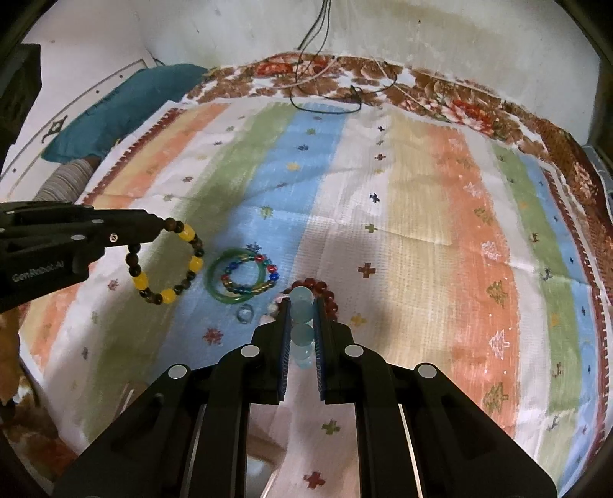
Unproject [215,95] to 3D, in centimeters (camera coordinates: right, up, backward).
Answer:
(-30.4, 52.2, -62.6)

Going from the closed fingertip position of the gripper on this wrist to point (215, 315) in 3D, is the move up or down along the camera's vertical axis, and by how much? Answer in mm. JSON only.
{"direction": "down", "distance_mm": 36}

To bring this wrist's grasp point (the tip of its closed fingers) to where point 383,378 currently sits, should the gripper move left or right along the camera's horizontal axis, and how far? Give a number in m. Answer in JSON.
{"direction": "right", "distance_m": 0.024}

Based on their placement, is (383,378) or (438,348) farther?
(438,348)

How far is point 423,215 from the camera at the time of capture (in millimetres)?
304

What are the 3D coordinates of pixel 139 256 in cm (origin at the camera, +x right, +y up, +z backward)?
(-25.0, -0.9, -29.0)

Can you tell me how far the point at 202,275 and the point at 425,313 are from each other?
0.27 metres

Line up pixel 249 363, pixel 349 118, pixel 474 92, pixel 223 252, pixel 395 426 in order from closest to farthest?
pixel 395 426
pixel 249 363
pixel 223 252
pixel 349 118
pixel 474 92

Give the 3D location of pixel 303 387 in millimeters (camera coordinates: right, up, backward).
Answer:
(-2, -130, -198)

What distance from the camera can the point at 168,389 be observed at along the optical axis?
55 millimetres

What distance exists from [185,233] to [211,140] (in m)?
0.40

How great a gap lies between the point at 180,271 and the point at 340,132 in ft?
1.28

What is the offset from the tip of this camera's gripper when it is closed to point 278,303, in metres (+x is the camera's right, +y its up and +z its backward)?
(-0.029, -0.019, -0.112)

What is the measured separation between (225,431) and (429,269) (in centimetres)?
27.3

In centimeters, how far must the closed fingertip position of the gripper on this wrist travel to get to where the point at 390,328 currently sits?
13.5

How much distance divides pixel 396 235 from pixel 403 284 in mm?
69

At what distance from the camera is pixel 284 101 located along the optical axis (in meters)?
0.55

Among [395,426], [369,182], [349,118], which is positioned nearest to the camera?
[395,426]

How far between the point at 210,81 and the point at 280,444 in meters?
1.04

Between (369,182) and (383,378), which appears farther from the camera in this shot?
(369,182)

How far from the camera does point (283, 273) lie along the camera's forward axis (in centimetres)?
27.0

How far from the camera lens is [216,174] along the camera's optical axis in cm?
38.3

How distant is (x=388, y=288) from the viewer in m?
0.25

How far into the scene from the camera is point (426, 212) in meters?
0.31

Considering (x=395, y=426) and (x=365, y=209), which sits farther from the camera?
(x=365, y=209)

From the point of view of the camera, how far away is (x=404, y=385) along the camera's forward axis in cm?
6.6

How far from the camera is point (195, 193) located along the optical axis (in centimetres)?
35.9
